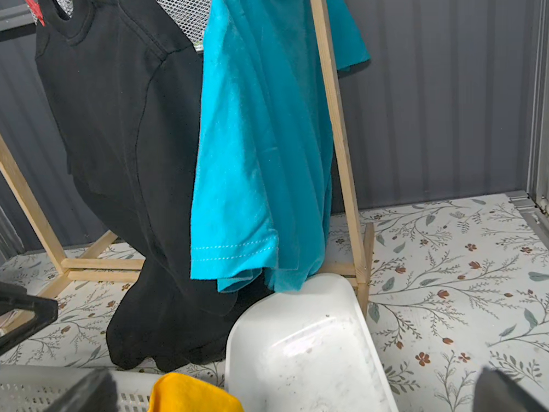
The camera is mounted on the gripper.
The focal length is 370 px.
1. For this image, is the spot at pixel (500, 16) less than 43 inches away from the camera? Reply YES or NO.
YES.
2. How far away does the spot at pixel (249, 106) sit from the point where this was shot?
9.2 inches.
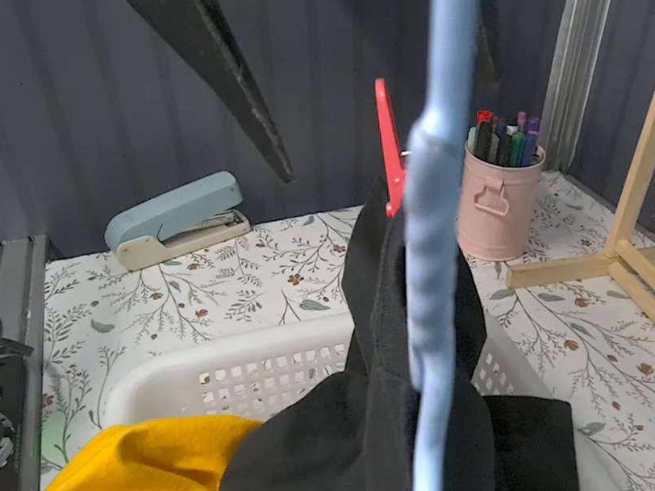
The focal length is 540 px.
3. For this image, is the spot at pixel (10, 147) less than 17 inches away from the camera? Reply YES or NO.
NO.
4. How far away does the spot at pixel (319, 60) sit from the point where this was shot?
27.5 inches.
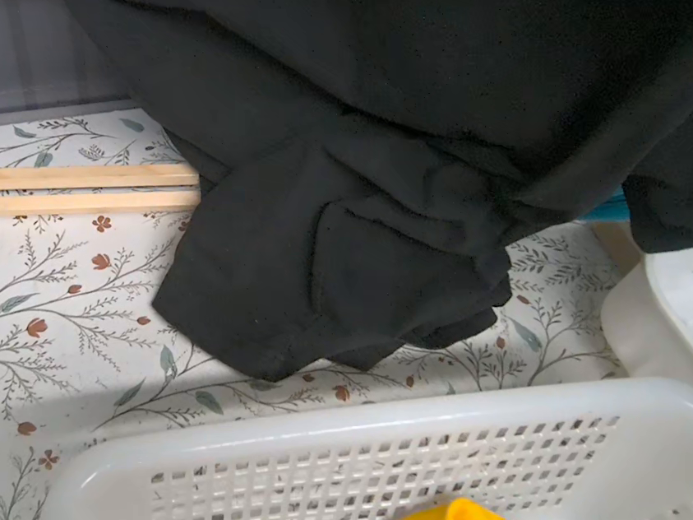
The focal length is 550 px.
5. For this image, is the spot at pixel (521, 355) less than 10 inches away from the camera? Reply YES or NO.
NO.
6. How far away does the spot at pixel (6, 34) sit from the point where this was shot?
17.9 inches.
